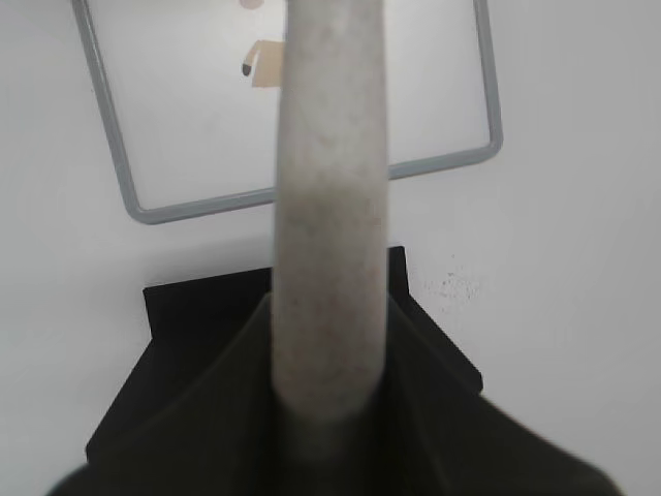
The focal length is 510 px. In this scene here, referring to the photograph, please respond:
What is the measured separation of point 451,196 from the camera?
304mm

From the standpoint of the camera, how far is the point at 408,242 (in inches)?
12.08

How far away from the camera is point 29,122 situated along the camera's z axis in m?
0.277

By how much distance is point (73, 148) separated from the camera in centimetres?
28.1

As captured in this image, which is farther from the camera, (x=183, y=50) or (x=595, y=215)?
(x=595, y=215)

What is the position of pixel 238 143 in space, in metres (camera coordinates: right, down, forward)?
(-0.053, -0.048, 0.284)

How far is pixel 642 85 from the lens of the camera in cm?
30.1

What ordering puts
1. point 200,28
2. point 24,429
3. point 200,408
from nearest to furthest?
point 200,408 → point 200,28 → point 24,429

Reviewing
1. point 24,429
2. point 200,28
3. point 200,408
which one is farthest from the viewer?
point 24,429

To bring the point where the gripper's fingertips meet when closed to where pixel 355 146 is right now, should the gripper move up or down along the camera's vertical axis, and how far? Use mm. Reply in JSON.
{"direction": "up", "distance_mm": 37}

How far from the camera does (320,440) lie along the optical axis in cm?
8.0

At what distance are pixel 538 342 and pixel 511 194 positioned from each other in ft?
0.317

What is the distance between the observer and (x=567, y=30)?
292mm

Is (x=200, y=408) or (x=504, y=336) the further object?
(x=504, y=336)

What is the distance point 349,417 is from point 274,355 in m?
0.015

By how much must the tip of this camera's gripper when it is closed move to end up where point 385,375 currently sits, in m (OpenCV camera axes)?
(0.010, -0.001, -0.035)

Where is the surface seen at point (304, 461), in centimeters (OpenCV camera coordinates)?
(-0.5, 3.7, 8.1)

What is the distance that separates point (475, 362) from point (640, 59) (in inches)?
8.08

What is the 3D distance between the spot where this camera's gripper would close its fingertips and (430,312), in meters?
0.206

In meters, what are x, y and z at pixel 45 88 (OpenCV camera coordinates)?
(-0.154, -0.076, 0.275)

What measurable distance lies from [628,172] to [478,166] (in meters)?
0.092

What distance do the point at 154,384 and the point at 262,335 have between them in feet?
0.526

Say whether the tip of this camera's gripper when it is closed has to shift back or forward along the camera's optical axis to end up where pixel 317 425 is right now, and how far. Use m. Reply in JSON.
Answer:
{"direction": "back", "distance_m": 0.042}

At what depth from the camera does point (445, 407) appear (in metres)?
0.073

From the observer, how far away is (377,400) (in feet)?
0.287

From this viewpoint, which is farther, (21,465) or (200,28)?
(21,465)

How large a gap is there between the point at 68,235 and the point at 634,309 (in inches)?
13.61
